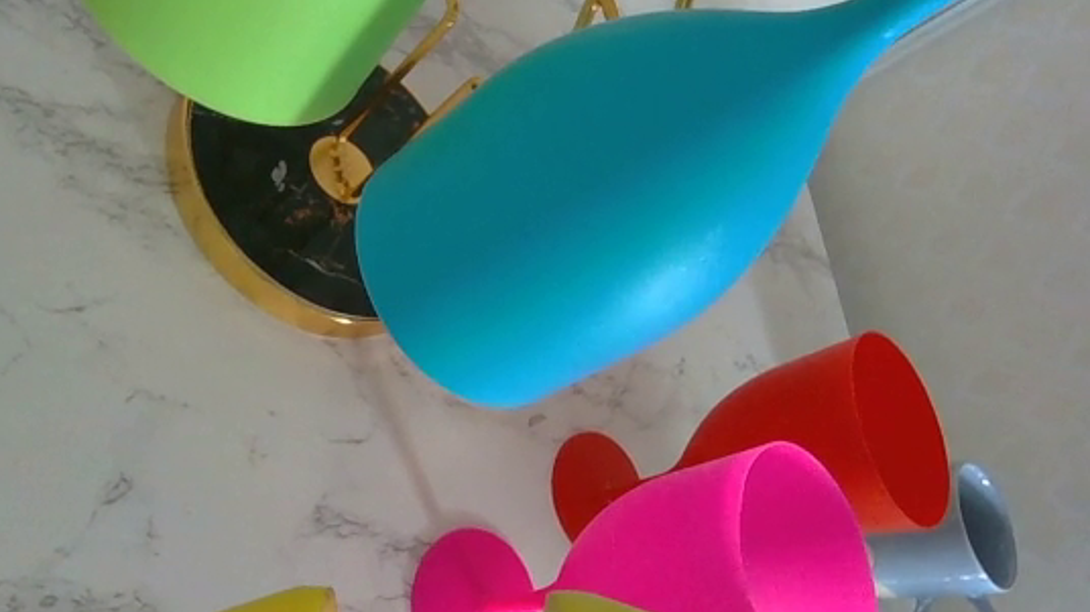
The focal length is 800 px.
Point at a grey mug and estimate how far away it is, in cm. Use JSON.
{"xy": [964, 558], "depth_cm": 50.9}
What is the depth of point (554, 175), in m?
0.167
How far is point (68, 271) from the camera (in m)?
0.305
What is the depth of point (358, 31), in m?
0.179
